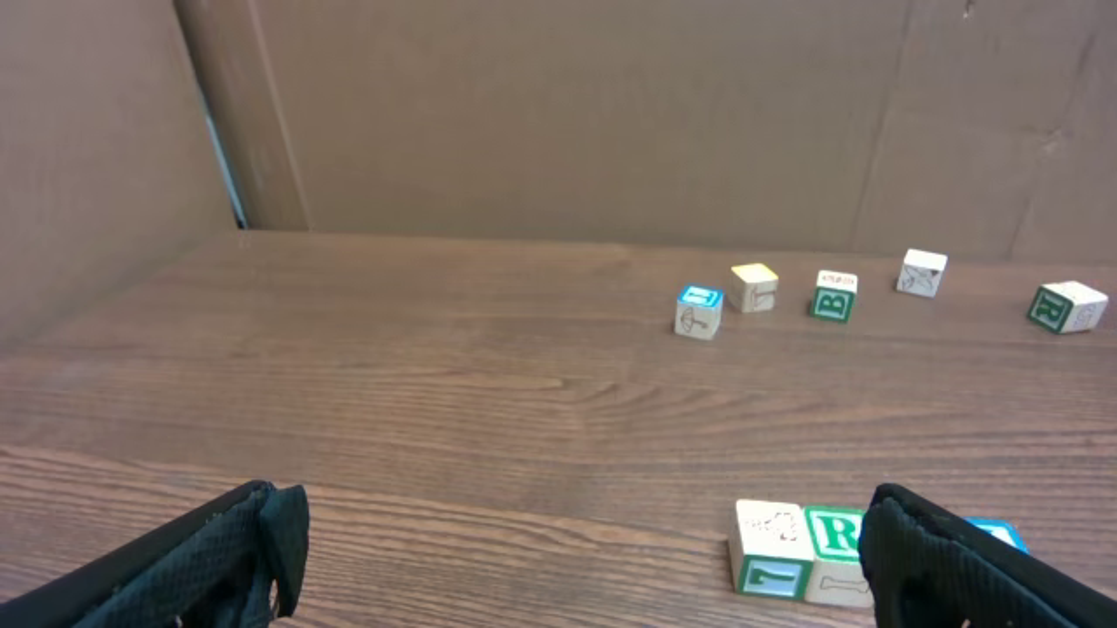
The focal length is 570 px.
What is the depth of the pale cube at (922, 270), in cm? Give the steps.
Real span ≈ 3.7 cm
Edges: (915, 294), (928, 252)
Span in the image = sqrt((928 - 915)^2 + (294 - 252)^2) = 44 px
Depth = focal length * real span / span in the image = 570 * 3.7 / 44 = 47.9 cm
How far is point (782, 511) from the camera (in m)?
0.263
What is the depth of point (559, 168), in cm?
60.1
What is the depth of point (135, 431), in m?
0.372
